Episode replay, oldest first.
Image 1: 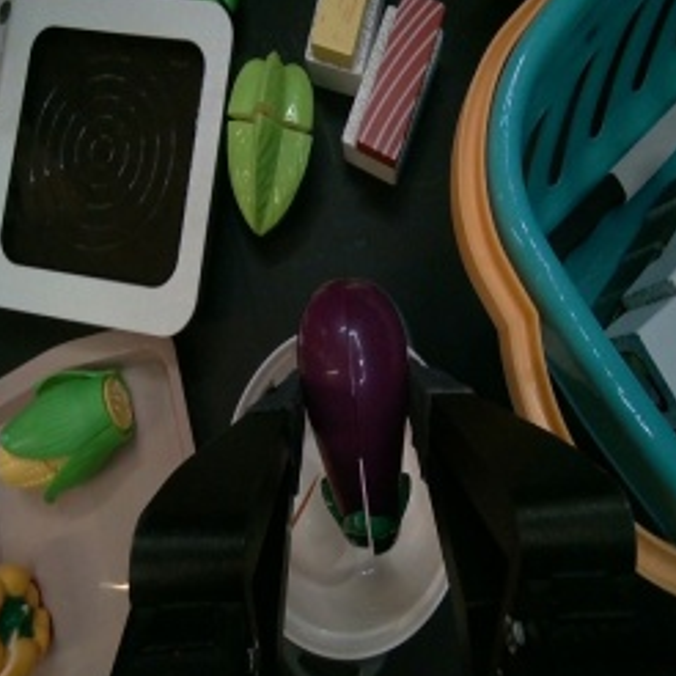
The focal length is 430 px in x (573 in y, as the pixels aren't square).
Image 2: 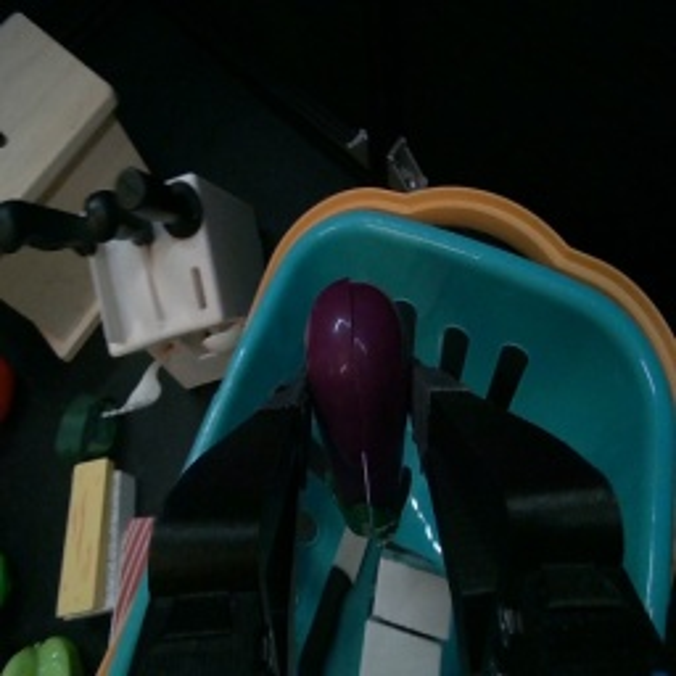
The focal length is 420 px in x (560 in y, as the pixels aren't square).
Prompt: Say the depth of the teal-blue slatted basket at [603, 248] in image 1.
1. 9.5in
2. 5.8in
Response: 1. 9.5in

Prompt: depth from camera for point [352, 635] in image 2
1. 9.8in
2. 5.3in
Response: 1. 9.8in

